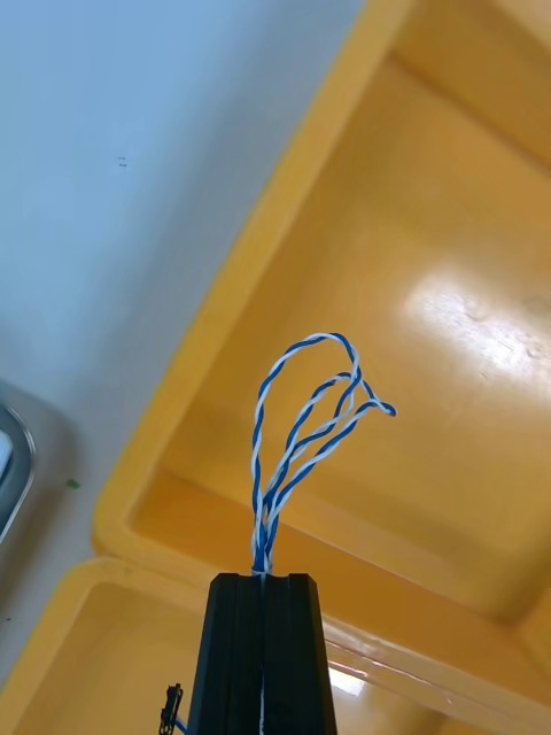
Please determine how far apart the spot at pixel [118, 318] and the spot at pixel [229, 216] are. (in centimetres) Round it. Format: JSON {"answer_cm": 8}
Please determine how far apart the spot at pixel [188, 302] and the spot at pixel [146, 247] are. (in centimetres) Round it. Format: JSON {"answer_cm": 4}
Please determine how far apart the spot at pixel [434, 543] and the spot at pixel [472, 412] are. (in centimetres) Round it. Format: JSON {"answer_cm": 10}
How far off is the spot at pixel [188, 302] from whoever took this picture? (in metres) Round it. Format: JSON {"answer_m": 0.26}
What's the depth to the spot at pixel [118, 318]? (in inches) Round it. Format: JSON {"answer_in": 10}
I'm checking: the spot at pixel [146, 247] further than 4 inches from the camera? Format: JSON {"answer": true}
